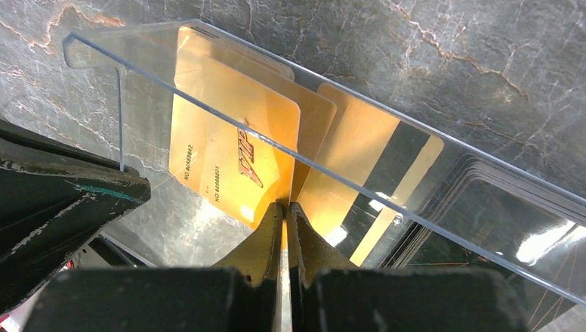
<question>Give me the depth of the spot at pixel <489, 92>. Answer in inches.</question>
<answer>4.6 inches.</answer>
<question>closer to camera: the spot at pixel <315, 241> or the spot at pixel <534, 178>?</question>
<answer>The spot at pixel <315, 241>.</answer>
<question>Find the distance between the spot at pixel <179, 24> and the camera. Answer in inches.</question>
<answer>6.2 inches.</answer>
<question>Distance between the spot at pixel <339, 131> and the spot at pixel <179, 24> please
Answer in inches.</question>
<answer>3.6 inches.</answer>
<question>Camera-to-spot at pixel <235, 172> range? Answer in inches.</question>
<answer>6.0 inches.</answer>
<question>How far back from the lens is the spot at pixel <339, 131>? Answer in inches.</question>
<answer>5.8 inches.</answer>
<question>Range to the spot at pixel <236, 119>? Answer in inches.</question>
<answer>5.6 inches.</answer>
